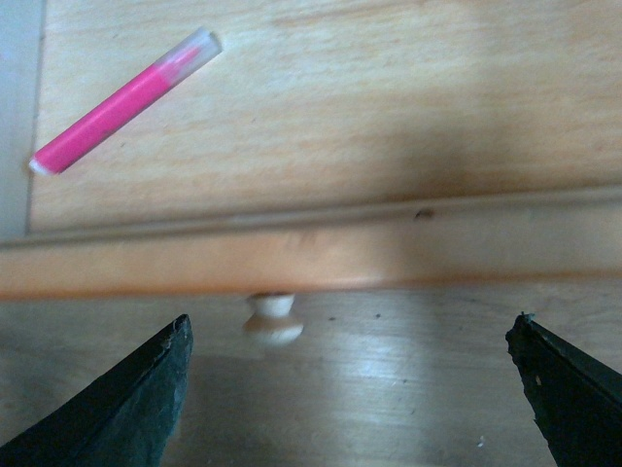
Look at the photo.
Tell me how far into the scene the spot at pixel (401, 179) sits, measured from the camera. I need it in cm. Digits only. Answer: 18.3
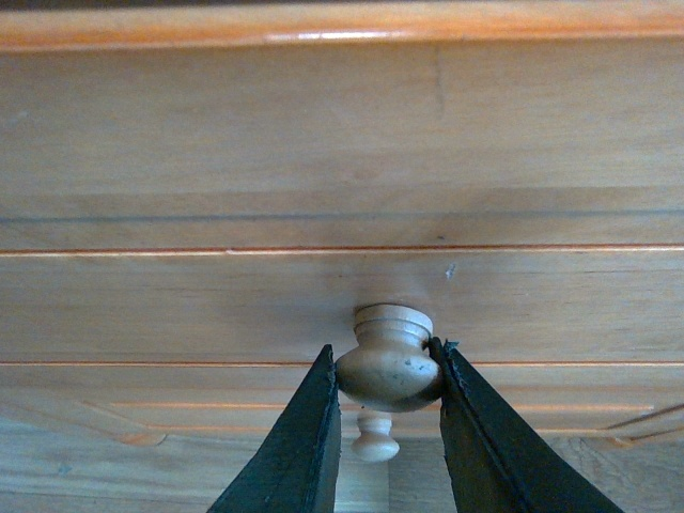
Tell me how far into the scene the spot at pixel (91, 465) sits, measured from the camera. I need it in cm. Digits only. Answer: 38.7
